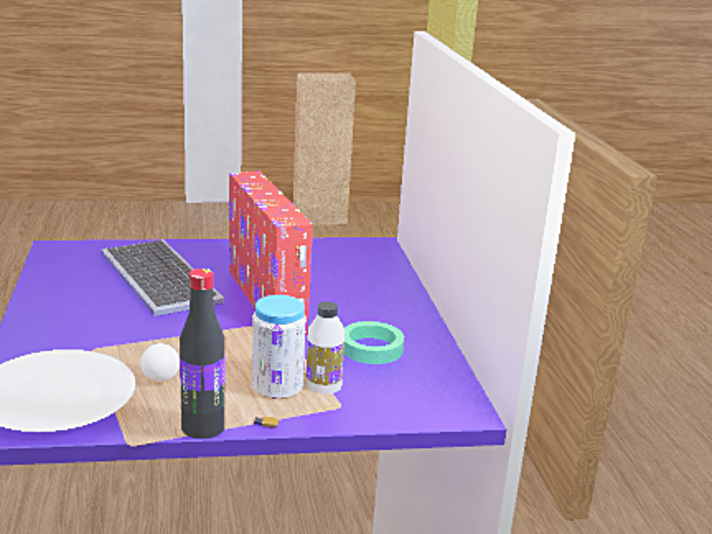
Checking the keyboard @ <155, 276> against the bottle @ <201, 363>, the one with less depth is the bottle.
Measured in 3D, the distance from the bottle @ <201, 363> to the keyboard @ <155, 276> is 53 centimetres.
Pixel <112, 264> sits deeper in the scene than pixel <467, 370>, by 27 centimetres.
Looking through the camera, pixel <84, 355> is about 138 centimetres away.
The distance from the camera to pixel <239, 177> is 165 centimetres.
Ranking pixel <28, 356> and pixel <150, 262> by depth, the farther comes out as pixel <150, 262>.
